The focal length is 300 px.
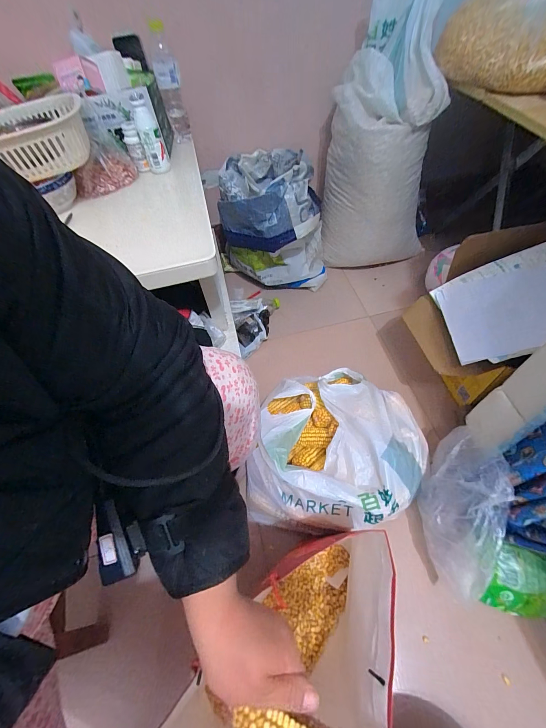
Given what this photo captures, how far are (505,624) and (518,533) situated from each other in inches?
8.04

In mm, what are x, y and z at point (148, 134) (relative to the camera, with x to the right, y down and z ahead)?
(-292, -541, 715)

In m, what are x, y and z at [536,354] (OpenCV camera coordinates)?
(0.415, -0.014, 0.478)

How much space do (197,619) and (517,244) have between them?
91.9 cm

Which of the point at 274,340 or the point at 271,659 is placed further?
the point at 274,340

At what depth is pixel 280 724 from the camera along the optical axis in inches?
9.34

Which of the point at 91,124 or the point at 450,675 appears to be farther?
the point at 91,124

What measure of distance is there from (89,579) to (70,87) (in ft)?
3.70

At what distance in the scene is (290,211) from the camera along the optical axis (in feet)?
2.75

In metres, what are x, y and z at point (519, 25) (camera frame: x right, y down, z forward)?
(0.527, -0.725, 0.650)

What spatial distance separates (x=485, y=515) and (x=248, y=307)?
80.1cm

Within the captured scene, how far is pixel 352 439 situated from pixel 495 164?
1062mm

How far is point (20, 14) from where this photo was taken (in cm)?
66.4

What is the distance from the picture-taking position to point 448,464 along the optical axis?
59.6cm

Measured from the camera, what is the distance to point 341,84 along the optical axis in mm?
790

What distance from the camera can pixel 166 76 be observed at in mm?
779

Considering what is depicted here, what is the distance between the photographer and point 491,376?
717 millimetres

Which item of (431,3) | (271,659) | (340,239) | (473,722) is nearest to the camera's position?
(271,659)

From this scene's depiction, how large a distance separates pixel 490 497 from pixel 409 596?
0.954 ft

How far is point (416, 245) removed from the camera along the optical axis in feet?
3.69

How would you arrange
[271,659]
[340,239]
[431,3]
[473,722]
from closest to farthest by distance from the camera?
[271,659]
[473,722]
[431,3]
[340,239]

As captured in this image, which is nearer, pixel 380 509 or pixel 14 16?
pixel 380 509

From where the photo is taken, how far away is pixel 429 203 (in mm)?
1224
